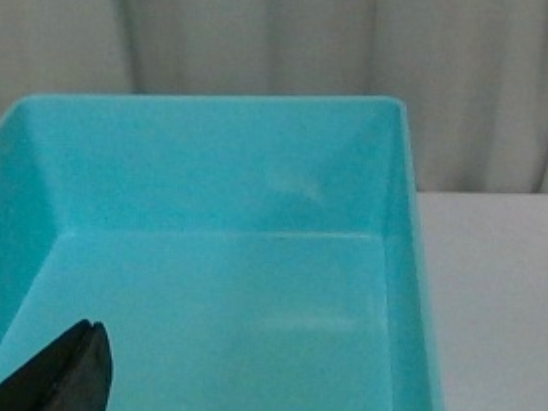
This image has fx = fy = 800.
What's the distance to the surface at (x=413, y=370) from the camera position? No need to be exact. Close to 13 in.
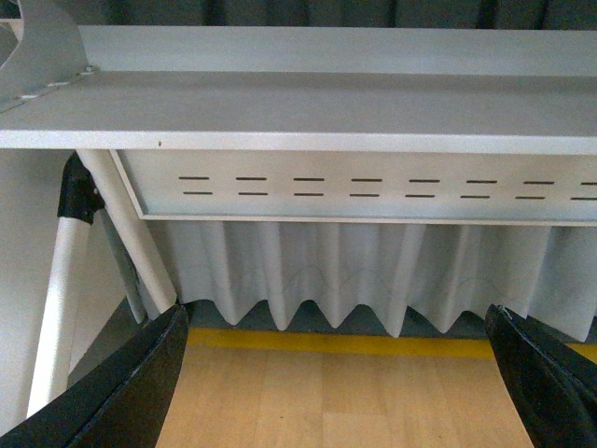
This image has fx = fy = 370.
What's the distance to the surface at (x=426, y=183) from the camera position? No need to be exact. Close to 21 in.
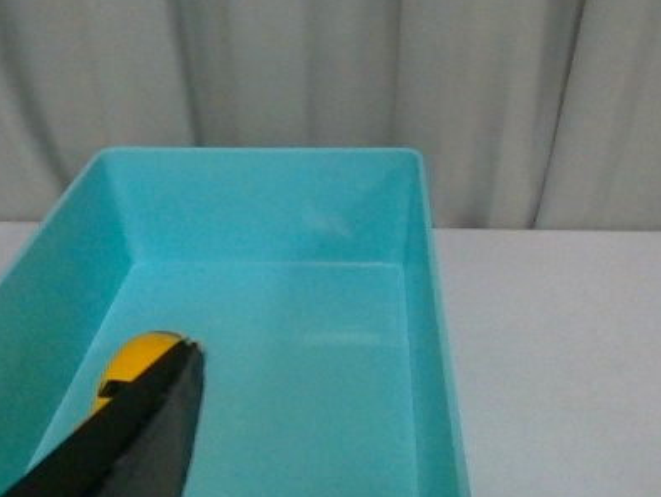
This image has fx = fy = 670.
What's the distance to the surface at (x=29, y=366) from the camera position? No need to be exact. Close to 16 in.
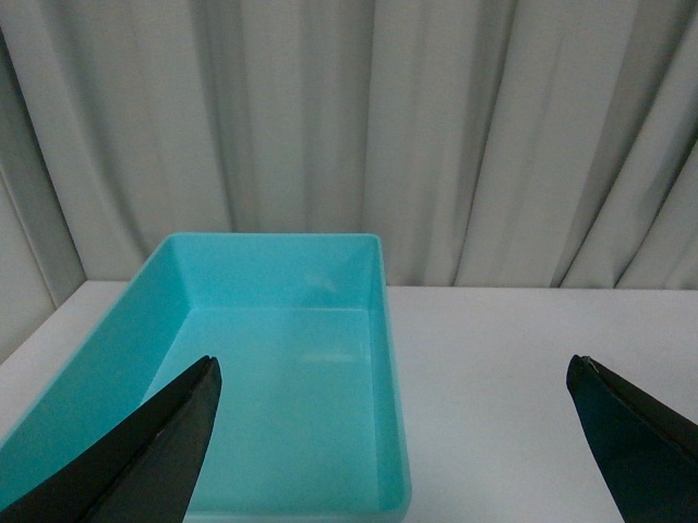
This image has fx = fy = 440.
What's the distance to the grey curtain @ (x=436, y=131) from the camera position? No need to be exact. Close to 18 in.
